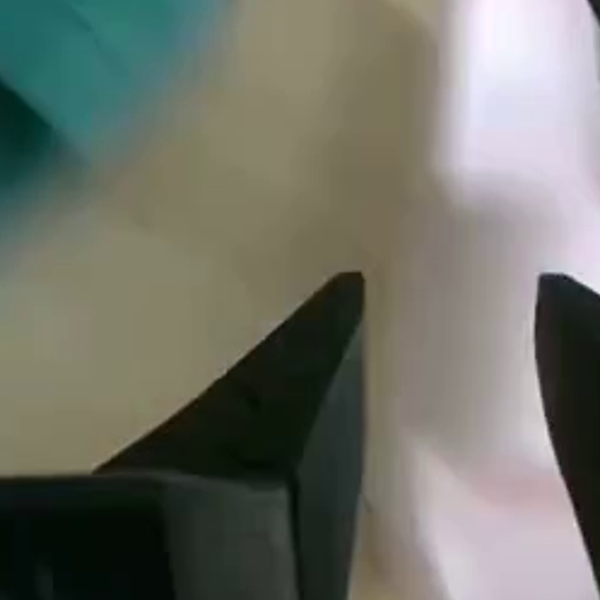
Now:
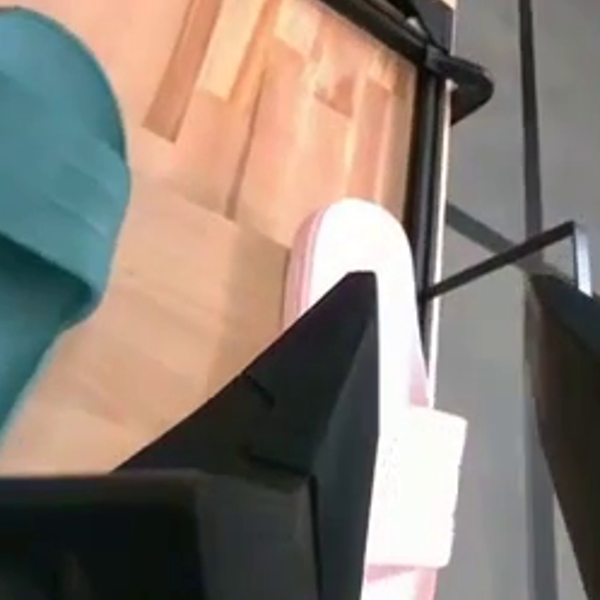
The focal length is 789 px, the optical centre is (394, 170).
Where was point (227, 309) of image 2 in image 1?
[338, 92]
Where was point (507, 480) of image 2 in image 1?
out of view
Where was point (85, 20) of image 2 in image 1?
out of view
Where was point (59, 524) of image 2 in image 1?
on the gripper
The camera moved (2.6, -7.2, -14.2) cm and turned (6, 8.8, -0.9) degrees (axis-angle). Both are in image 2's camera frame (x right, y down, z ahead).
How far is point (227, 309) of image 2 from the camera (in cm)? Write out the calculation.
Match in image 1: (338, 92)
Lens distortion: small
With the camera's turn undone = (338, 92) rotated by (-6, -8.8, 0.9) degrees = (215, 172)
Shift in y = 172 - 309 = -137 px
Pixels from centre = 172 - 170 = 2 px
Depth = (focal length × move down - pixels from centre × move ahead) / shift = (789 × (-7.2) - 2 × (-14.2)) / (-137) = (-5680.8 - (-28.4)) / (-137) = -5652.4 / (-137) = 41.3 cm
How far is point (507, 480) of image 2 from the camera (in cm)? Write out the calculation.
Match in image 1: out of view, so can't triangulate
Depth ≈ 182.9 cm
